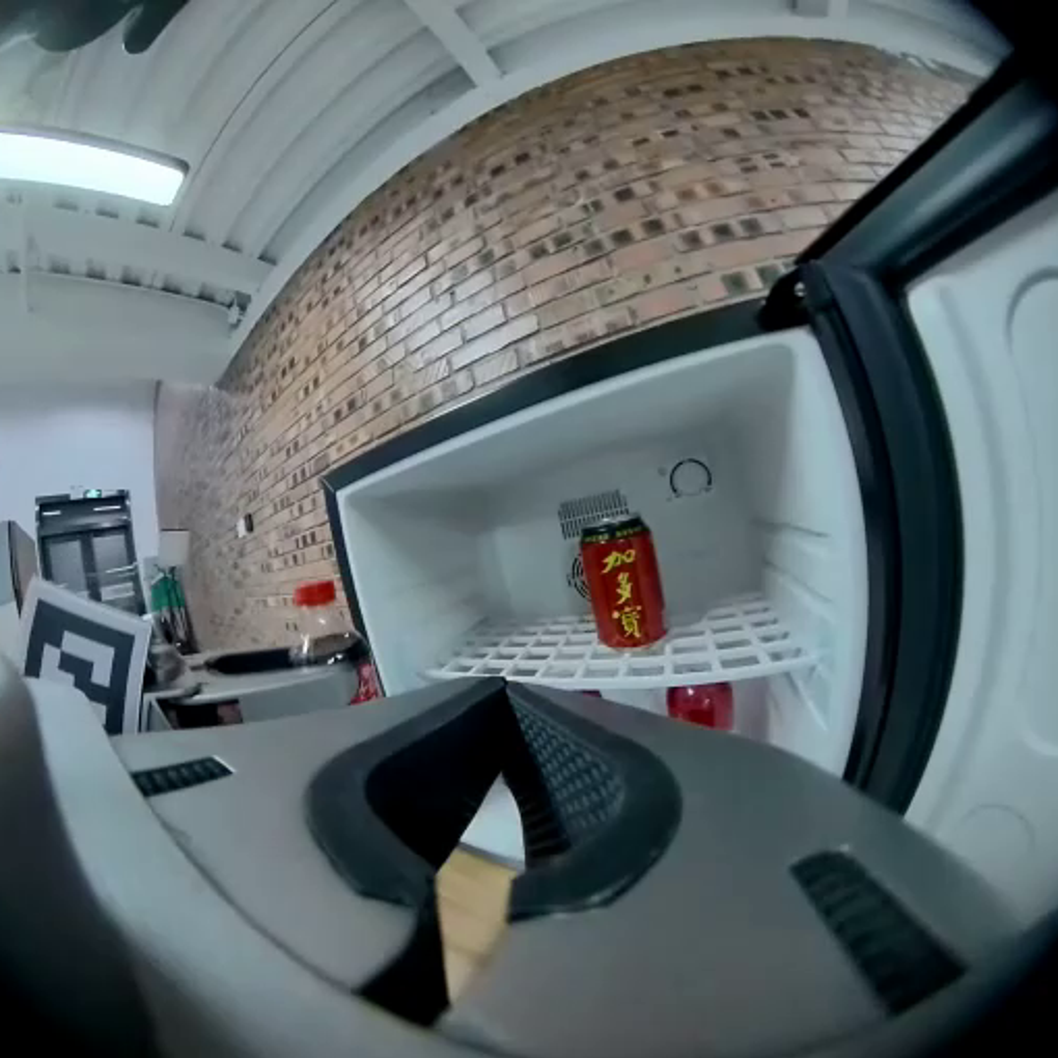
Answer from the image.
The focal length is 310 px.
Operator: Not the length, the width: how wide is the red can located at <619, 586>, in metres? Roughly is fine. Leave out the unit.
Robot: 0.06
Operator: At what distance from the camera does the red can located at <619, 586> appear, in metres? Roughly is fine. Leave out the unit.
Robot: 0.25
